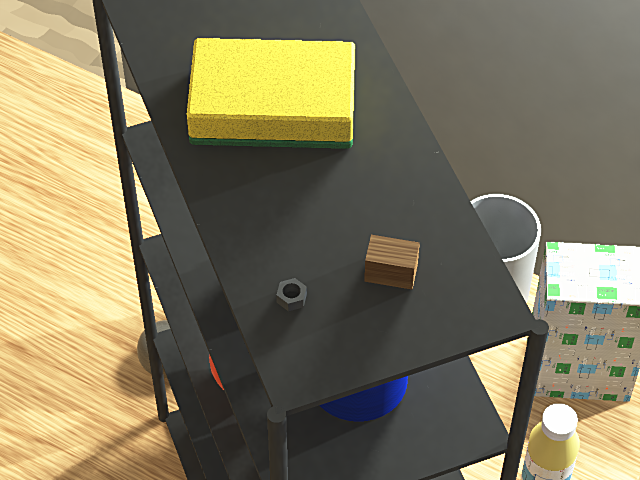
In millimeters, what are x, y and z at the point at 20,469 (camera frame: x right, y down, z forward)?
(-284, 218, 1524)

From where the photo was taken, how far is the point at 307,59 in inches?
40.04

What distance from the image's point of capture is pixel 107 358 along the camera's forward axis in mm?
1597

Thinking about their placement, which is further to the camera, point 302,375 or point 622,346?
point 622,346

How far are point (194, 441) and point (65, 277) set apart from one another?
347 millimetres

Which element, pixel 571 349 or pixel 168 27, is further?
pixel 571 349

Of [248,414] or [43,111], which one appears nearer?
[248,414]

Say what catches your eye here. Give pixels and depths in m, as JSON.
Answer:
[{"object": "box", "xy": [589, 321], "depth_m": 1.460}, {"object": "block", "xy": [391, 262], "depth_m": 0.934}]

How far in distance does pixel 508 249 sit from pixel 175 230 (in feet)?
1.889

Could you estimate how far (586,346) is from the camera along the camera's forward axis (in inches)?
58.81

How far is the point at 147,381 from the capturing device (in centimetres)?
158.2

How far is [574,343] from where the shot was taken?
1491mm

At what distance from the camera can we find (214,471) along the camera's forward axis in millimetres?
1357

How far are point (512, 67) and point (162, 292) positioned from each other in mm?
725

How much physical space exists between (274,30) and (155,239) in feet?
1.004

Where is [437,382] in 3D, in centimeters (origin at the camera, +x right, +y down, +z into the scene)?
(7.9, 9.5, 107.7)

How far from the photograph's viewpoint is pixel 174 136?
101.7cm

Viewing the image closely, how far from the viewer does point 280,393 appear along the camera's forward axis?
35.72 inches
